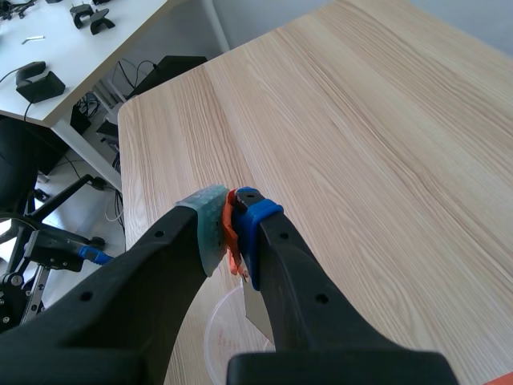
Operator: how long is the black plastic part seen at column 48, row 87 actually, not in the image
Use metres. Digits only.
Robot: 0.099
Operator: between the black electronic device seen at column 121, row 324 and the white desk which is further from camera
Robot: white desk
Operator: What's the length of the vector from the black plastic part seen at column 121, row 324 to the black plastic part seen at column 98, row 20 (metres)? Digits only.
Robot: 1.056
